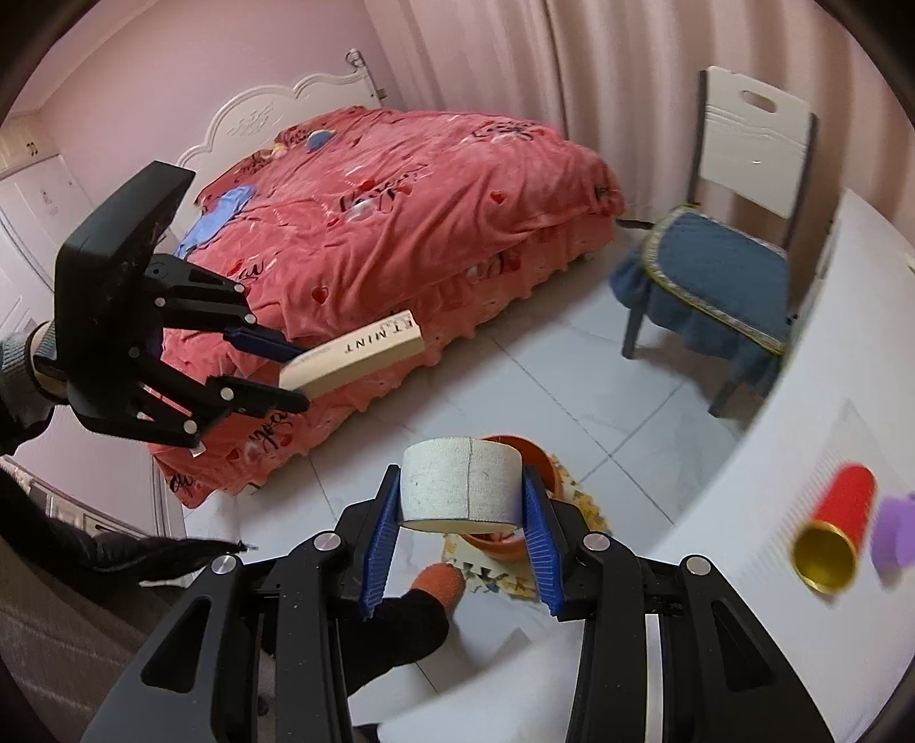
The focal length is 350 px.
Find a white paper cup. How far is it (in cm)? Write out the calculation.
Pixel: (462, 486)
Endpoints: (399, 485), (522, 485)
Span in pixels = 522 - 399 = 123 px
Actual span ≈ 3.8 cm
Depth = focal length × actual span / span in pixels = 350 × 3.8 / 123 = 10.8 cm
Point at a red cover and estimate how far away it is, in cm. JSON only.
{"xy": [389, 195], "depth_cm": 86.4}
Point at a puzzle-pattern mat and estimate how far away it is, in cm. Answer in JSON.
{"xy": [505, 578], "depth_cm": 76.1}
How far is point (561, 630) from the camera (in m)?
0.184
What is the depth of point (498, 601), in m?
0.780
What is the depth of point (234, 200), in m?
1.477
